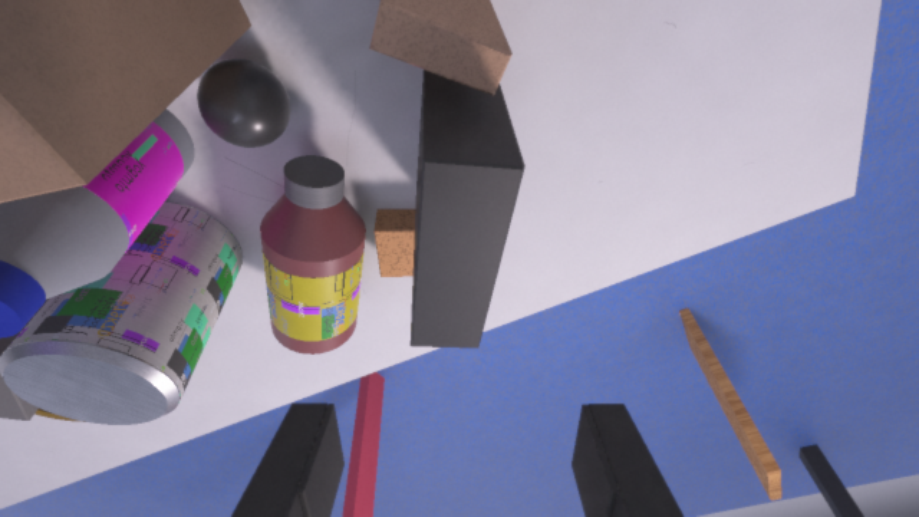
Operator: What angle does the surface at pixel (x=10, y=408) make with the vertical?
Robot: 89 degrees
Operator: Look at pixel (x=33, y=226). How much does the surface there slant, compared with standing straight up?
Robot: 28 degrees
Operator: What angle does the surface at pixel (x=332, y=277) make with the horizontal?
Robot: 30 degrees
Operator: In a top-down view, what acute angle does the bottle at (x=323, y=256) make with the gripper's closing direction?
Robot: 77 degrees
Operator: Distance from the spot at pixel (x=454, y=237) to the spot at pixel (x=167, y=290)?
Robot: 7 inches
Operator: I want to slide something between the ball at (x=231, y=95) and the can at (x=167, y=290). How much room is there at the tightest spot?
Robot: 3 inches
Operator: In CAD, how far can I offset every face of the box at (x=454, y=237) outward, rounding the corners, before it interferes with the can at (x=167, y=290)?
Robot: 5 inches
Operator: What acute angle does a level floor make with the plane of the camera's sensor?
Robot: 44 degrees
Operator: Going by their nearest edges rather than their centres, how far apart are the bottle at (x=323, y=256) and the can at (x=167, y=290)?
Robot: 1 inch
